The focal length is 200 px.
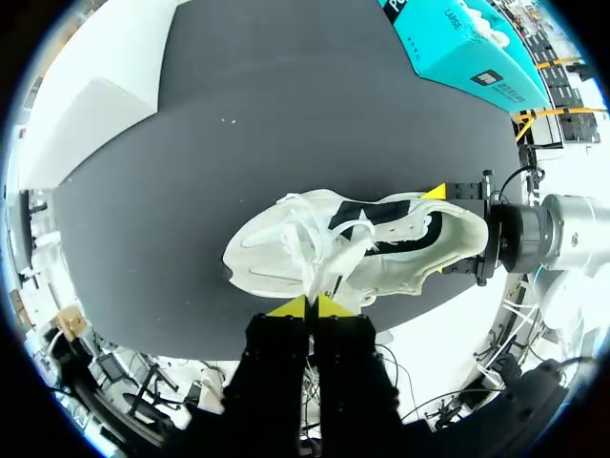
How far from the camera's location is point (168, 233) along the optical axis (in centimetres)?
21.6

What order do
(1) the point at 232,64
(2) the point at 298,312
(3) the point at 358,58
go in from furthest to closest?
(3) the point at 358,58
(1) the point at 232,64
(2) the point at 298,312

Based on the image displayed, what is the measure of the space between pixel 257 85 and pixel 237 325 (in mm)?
330

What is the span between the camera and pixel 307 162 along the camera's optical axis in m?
0.231

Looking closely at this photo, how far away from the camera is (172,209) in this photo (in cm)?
21.3

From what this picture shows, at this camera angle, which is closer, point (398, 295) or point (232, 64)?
point (232, 64)

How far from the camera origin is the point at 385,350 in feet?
2.647

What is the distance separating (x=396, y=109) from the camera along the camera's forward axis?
0.777ft

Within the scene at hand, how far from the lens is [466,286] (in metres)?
0.316

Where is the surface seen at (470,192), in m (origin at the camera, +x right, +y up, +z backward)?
(0.193, 0.037, -0.186)

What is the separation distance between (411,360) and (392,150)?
1517 millimetres

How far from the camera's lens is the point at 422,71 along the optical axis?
213 mm

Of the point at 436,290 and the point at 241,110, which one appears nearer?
the point at 241,110

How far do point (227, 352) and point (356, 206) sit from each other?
0.297m

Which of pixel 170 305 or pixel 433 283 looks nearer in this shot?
pixel 170 305

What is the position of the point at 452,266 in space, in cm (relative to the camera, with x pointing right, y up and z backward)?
(18.3, -5.8, -21.1)

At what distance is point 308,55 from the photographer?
0.207m

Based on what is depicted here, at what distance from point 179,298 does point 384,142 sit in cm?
36.2

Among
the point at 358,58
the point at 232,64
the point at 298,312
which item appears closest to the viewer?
the point at 298,312

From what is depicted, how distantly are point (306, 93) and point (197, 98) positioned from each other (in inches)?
5.70

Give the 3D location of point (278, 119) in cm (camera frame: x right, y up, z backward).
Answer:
(-4.0, 12.4, -21.8)

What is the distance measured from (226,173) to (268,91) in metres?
0.117

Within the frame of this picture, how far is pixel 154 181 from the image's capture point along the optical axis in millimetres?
203
